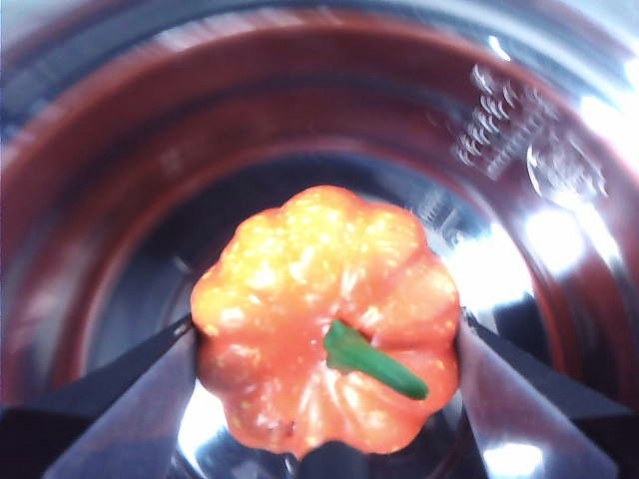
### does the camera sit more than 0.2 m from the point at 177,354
nope

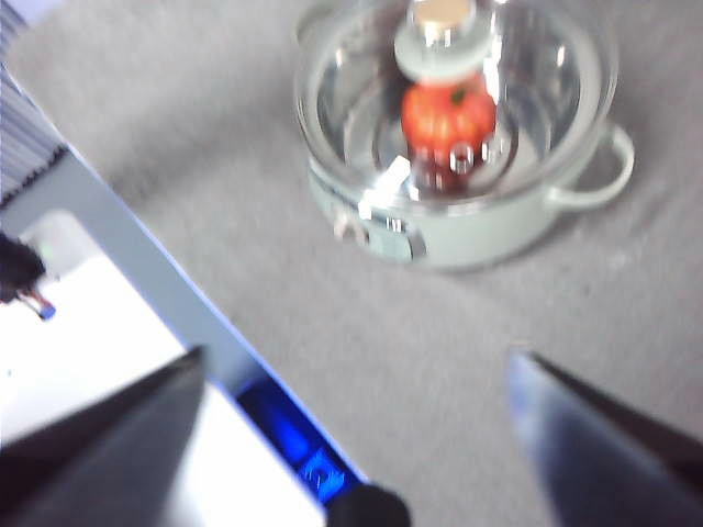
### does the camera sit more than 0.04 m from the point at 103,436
yep

